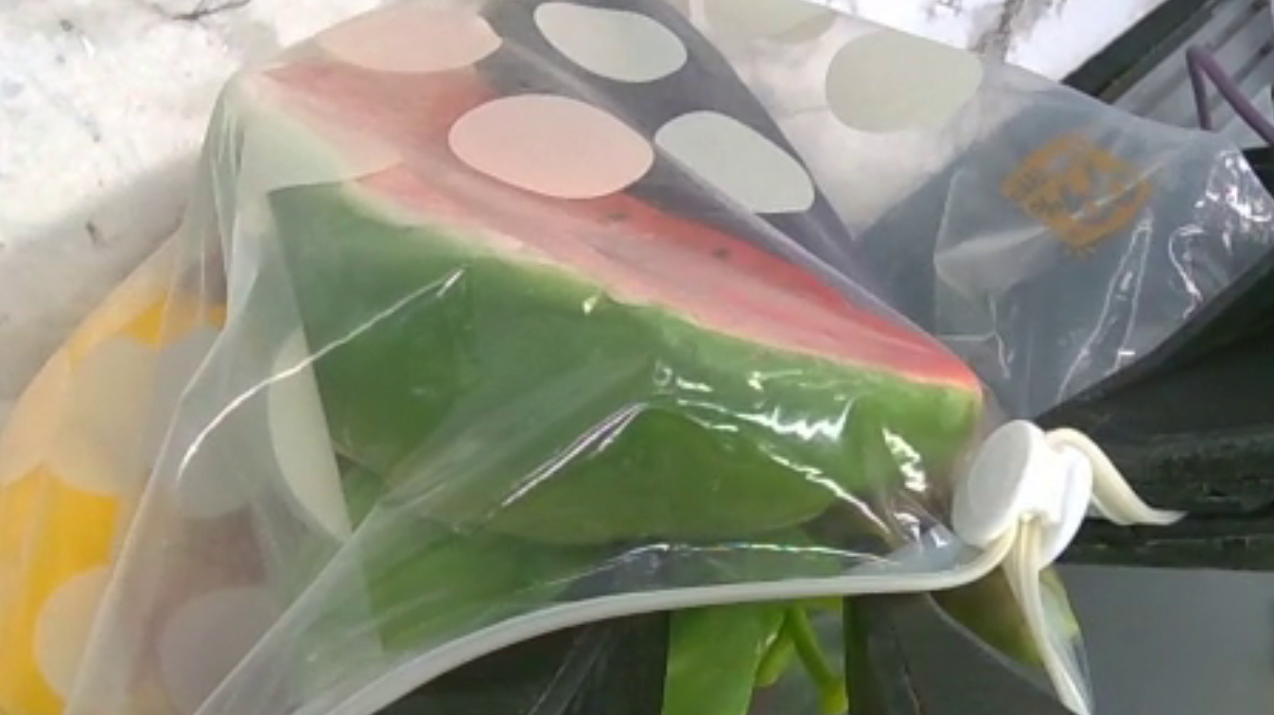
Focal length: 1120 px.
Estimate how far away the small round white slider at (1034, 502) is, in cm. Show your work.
Real size ≈ 1.4 cm
Edges: (972, 468), (1076, 525)
Size in the image = √((1076 − 972)² + (525 − 468)²) = 119 px
Depth = focal length × real size ÷ size in the image = 1120 × 1.4 ÷ 119 = 13.2 cm
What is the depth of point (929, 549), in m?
0.128
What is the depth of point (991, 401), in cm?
14.2
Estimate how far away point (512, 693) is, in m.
0.089
